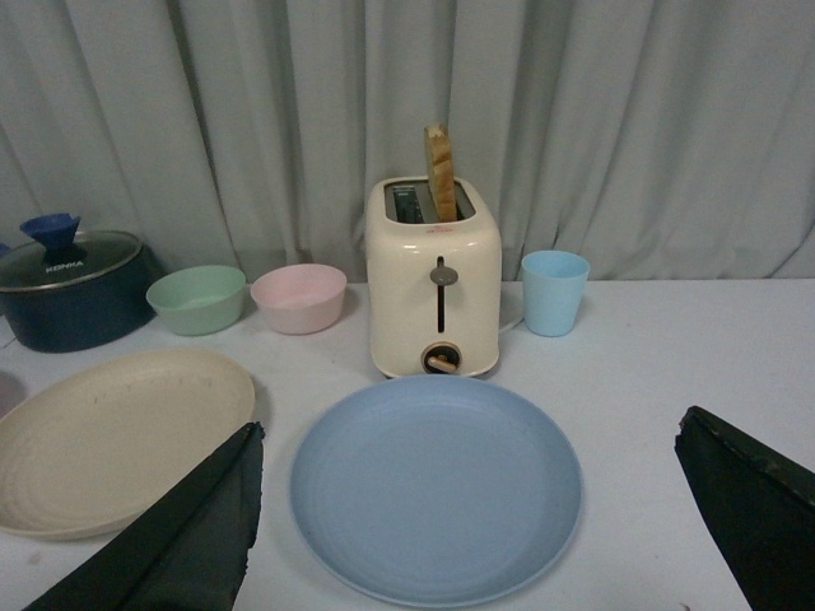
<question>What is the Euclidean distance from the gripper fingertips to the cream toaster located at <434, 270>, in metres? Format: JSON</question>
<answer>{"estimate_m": 0.349}</answer>
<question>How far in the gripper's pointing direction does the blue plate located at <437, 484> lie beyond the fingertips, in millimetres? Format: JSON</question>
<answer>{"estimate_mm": 209}</answer>
